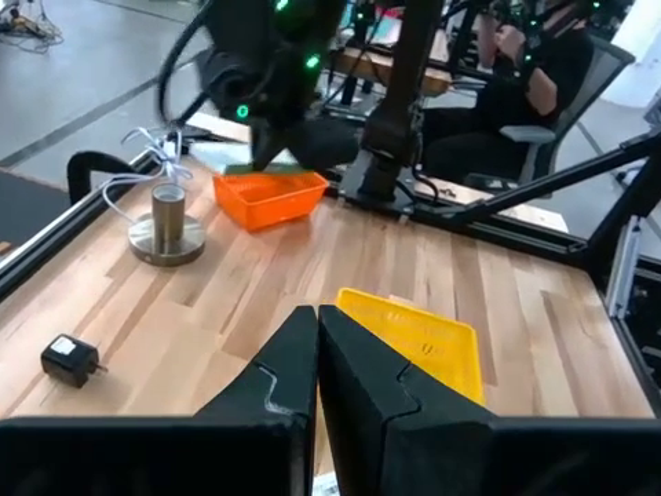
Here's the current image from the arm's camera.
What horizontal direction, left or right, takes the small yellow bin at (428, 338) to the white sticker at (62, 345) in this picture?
left
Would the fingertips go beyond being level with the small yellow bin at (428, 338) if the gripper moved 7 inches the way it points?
no
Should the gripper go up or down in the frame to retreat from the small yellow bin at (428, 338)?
up
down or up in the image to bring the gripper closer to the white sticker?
down
